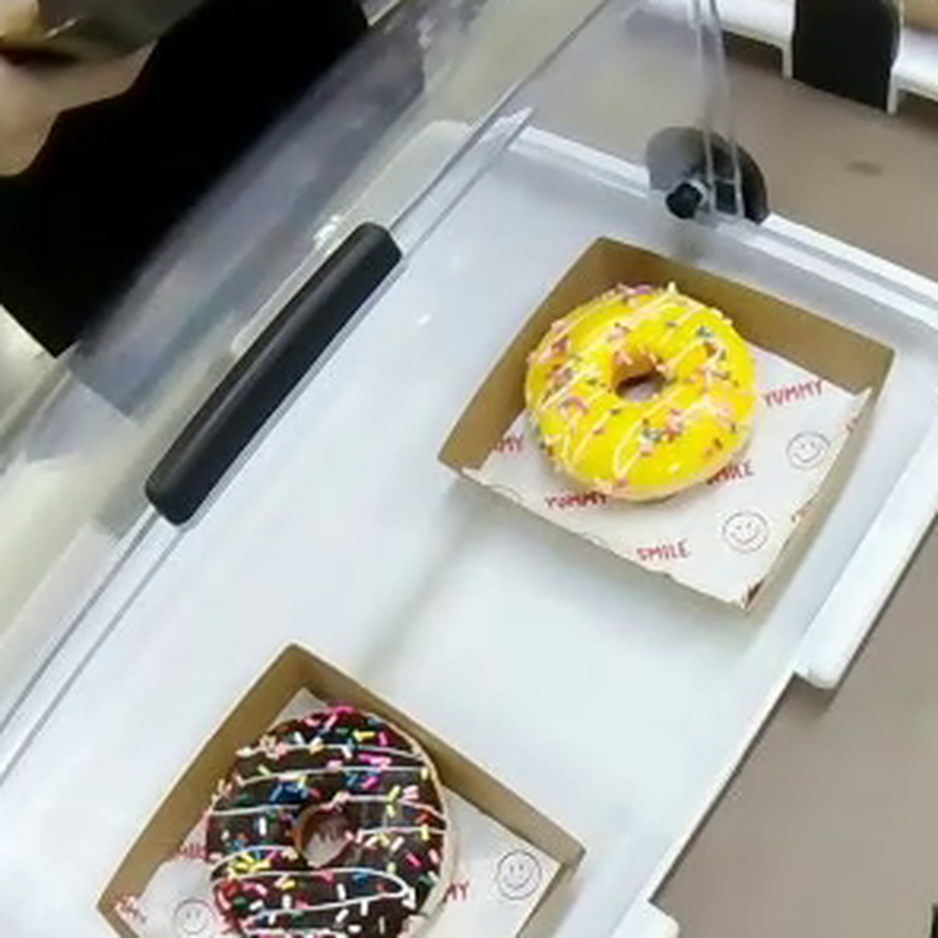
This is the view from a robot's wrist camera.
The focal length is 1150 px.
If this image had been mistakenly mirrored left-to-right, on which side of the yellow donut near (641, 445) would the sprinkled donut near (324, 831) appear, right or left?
right
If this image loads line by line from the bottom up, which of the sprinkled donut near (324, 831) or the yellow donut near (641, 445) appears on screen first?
the sprinkled donut
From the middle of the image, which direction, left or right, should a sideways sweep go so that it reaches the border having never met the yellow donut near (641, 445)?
left
